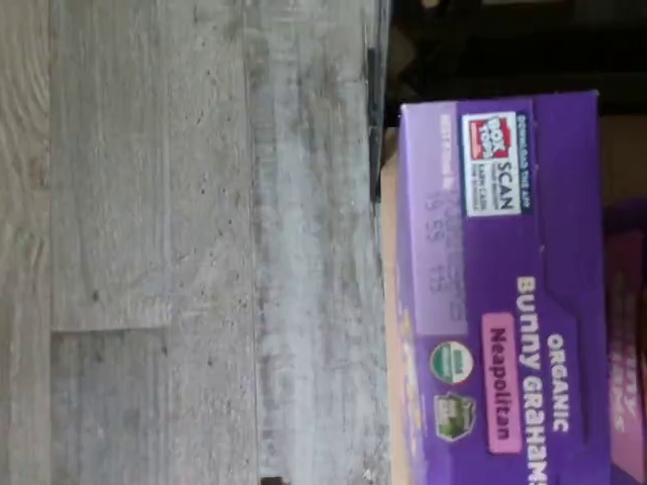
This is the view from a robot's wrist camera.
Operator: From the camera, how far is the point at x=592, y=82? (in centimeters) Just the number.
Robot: 29.0
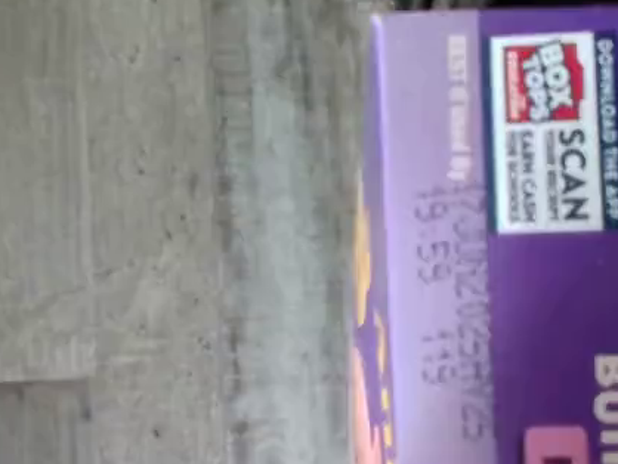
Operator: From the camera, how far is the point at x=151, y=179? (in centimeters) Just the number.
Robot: 41.3
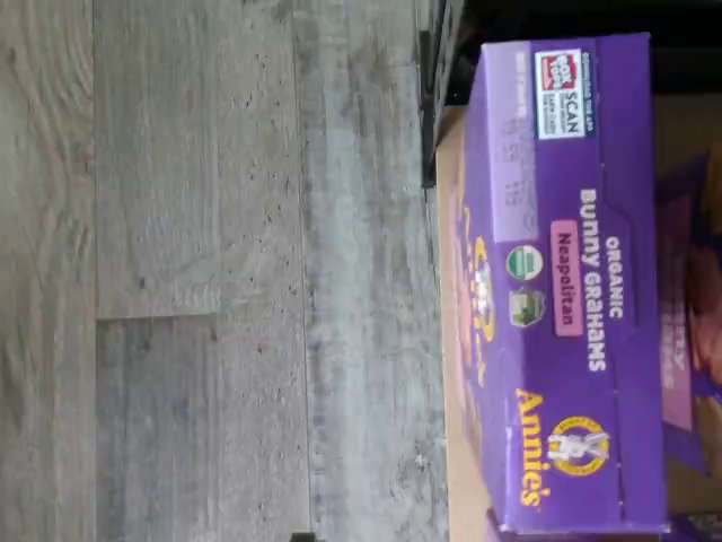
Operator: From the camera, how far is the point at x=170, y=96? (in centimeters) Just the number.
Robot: 48.0
